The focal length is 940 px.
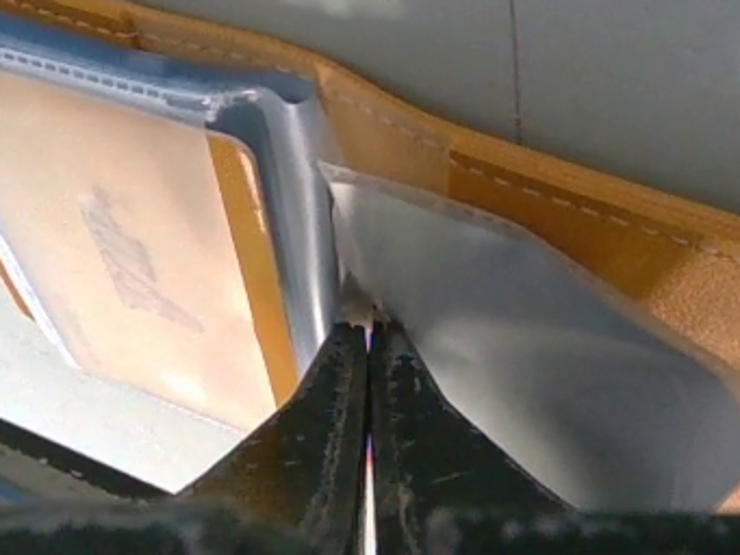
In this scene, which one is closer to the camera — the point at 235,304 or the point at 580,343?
the point at 580,343

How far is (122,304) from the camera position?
0.531ft

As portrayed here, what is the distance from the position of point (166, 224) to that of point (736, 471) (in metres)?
0.083

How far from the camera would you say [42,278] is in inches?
6.63

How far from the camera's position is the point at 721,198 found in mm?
98

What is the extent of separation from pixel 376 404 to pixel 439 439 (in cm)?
1.5

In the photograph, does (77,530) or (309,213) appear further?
(309,213)

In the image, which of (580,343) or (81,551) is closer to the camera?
(81,551)

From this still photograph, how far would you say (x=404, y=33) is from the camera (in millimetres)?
99

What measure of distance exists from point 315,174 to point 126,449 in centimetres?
18.0

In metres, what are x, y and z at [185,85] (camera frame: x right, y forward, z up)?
(-0.022, 0.111, 0.023)

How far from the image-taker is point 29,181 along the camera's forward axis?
0.143 meters

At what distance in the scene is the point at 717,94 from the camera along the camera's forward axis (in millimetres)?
88

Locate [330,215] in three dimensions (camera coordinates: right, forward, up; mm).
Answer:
(-5, 122, 8)

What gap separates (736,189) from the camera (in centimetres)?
9.6

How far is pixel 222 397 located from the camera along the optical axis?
0.571 ft
